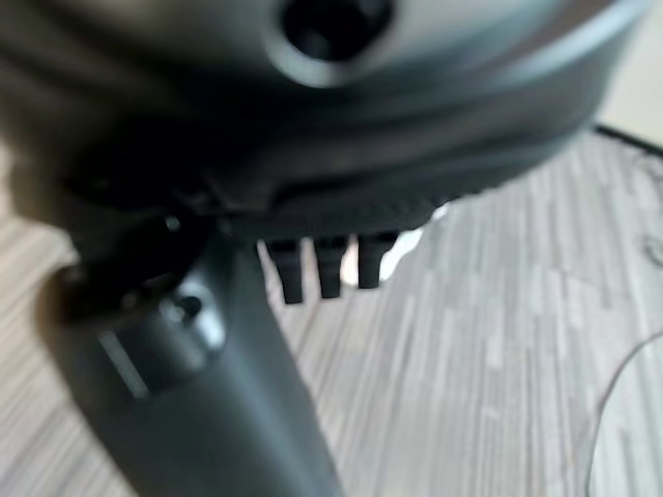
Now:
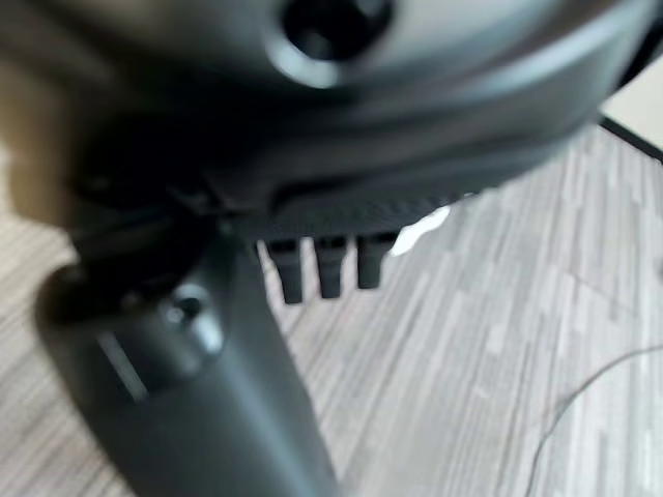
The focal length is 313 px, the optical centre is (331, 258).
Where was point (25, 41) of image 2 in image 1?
on the gripper
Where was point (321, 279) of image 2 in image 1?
on the gripper
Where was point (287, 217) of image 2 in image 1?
on the gripper
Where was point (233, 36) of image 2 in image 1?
on the gripper
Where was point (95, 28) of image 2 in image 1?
on the gripper
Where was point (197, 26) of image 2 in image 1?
on the gripper
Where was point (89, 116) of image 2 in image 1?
on the gripper
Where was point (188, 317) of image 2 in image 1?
on the gripper
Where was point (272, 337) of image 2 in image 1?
on the gripper
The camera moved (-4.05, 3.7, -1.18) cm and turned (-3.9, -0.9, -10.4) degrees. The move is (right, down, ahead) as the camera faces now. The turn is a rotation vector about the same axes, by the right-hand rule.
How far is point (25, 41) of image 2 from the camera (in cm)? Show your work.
Match in image 1: it moves with the camera, so can't triangulate
Estimated depth ≈ 3.9 cm
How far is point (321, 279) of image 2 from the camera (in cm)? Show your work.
Match in image 1: it moves with the camera, so can't triangulate
Estimated depth ≈ 12.8 cm
